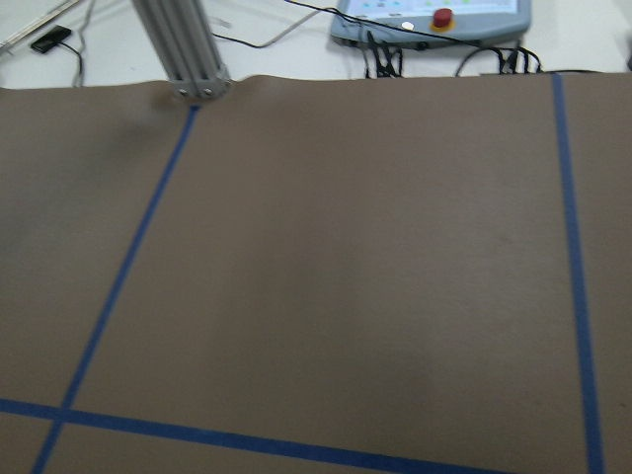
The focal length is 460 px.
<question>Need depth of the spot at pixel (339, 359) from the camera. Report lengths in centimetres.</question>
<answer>~34.8 centimetres.</answer>
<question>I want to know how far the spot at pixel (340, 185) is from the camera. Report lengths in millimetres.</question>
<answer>~426 millimetres.</answer>
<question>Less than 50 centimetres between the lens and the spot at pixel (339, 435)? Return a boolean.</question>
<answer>True</answer>
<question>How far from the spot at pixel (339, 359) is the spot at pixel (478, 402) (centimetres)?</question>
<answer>~10.3 centimetres.</answer>
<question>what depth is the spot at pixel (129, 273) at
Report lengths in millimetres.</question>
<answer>~414 millimetres.</answer>
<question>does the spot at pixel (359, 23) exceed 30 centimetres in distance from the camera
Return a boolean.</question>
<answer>True</answer>
